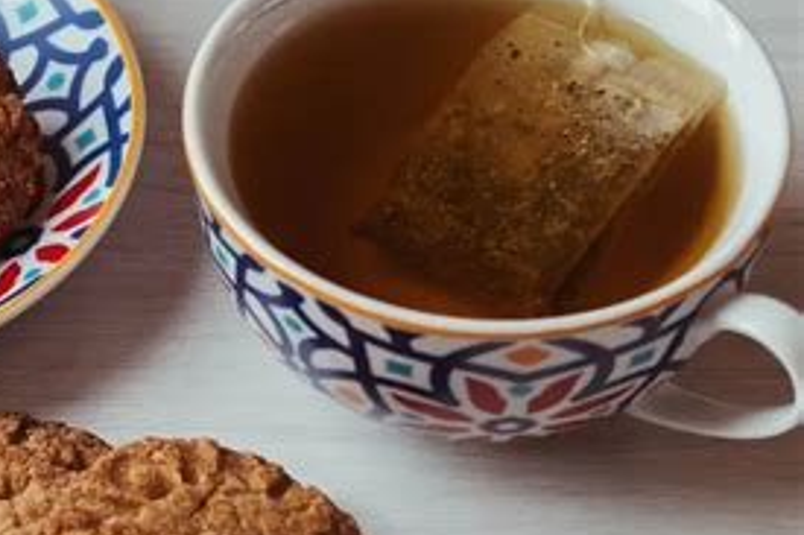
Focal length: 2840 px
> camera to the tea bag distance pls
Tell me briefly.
Depth: 480 millimeters.
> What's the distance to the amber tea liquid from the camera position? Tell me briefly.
Approximately 500 millimeters.
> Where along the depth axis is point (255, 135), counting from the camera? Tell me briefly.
I'd estimate 487 millimeters.
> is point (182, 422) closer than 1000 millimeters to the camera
yep
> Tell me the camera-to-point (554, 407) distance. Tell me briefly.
The depth is 454 millimeters.
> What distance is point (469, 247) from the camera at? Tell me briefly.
Approximately 479 millimeters.
